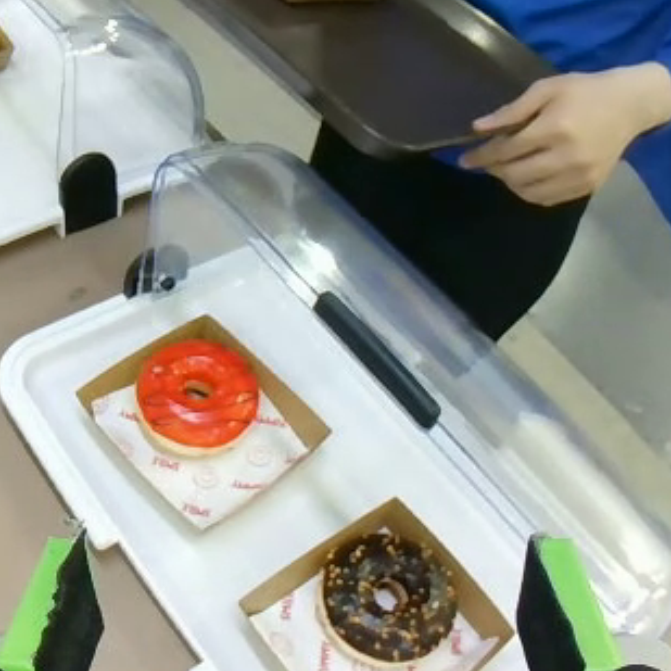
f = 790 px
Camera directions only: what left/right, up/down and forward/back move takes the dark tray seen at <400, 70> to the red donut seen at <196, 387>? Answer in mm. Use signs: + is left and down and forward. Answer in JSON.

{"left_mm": 158, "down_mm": 255, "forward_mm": -46}

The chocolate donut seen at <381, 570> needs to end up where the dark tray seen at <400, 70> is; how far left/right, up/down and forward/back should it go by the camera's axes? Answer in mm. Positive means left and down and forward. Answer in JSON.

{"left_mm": -30, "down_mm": -373, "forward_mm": 109}

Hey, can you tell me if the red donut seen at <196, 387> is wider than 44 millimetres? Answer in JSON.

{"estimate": true}

